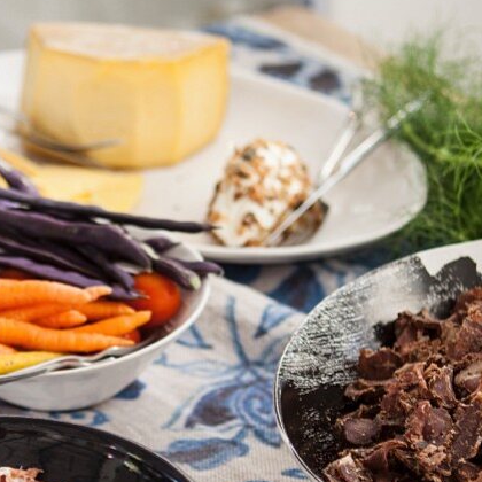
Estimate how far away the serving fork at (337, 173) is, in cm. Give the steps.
Opposite edges: (266, 243), (419, 98)
Physical size ≈ 20.3 cm
Size in pixels = √((419 - 266)² + (243 - 98)²) = 211 px
Focal length ≈ 1350 px
Depth = focal length · physical size / size in pixels = 1350 · 20.3 / 211 = 129.9 cm
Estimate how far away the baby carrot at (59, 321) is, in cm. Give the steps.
Opposite edges: (32, 321), (85, 314)
Physical size ≈ 4.0 cm
Size in pixels = √((85 - 32)² + (321 - 314)²) = 53 px
Depth = focal length · physical size / size in pixels = 1350 · 4.0 / 53 = 101.9 cm
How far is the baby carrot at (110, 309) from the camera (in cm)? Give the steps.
Opposite edges: (79, 311), (128, 305)
Physical size ≈ 3.7 cm
Size in pixels = √((128 - 79)² + (311 - 305)²) = 49 px
Depth = focal length · physical size / size in pixels = 1350 · 3.7 / 49 = 101.9 cm
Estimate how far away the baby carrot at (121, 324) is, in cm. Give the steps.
Opposite edges: (86, 332), (147, 310)
Physical size ≈ 4.8 cm
Size in pixels = √((147 - 86)² + (332 - 310)²) = 65 px
Depth = focal length · physical size / size in pixels = 1350 · 4.8 / 65 = 99.7 cm
